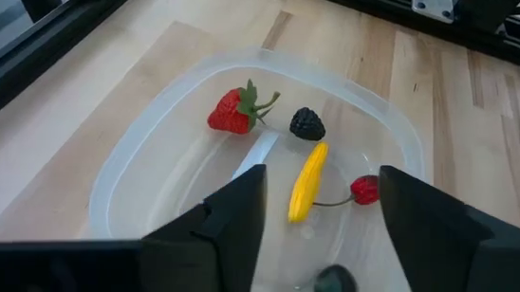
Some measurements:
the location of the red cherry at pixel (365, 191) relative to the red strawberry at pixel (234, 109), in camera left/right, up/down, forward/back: 0.09 meters to the right, 0.05 meters down and 0.00 meters back
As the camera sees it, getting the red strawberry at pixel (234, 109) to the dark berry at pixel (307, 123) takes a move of 0.05 meters to the right, 0.01 meters down and 0.02 meters forward.
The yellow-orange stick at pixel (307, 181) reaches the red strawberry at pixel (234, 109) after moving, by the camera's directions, 0.05 meters to the left, 0.05 meters up and 0.00 meters forward.
